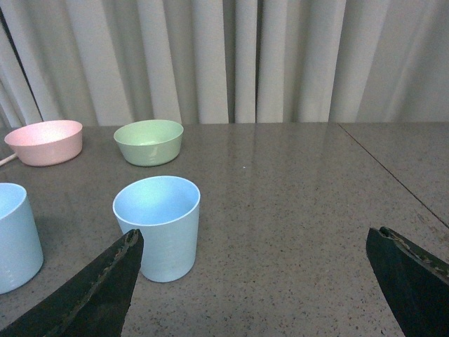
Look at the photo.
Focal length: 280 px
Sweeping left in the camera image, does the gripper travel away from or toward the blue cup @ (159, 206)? Toward
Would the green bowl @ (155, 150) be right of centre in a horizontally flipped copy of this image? Yes
